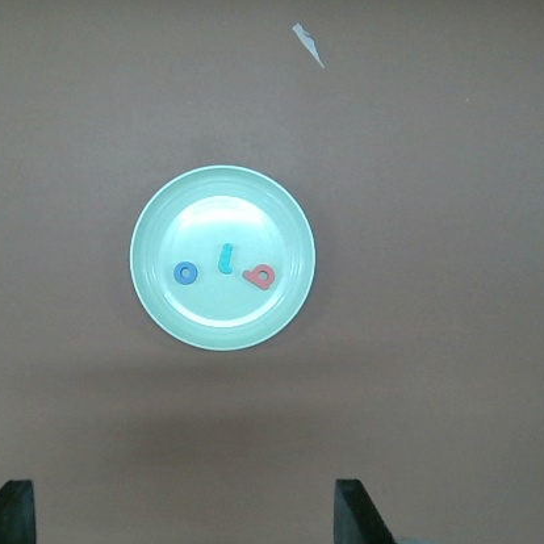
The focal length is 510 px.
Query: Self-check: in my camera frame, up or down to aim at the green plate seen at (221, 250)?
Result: up
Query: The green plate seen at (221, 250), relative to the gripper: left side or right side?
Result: right
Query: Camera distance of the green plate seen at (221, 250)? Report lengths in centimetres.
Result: 56.4
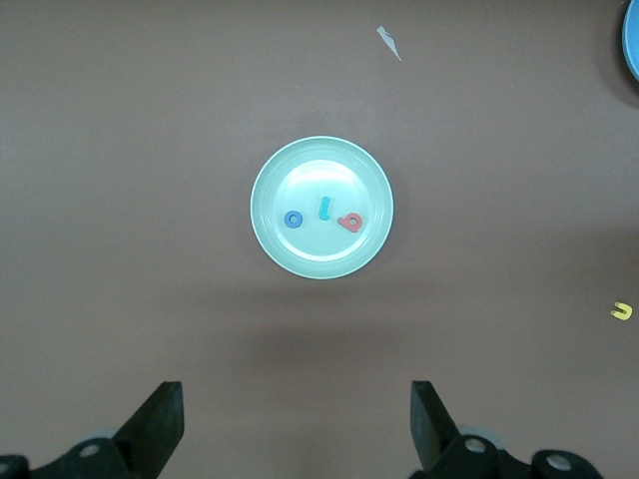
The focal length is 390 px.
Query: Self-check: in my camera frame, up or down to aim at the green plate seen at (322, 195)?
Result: up
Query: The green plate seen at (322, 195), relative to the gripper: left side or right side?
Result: right
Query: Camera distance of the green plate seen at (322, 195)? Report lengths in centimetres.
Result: 55.5
